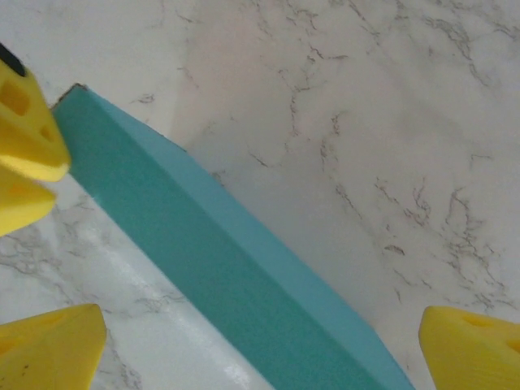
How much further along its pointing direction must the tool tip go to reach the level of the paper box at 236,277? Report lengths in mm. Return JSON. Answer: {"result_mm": 28}
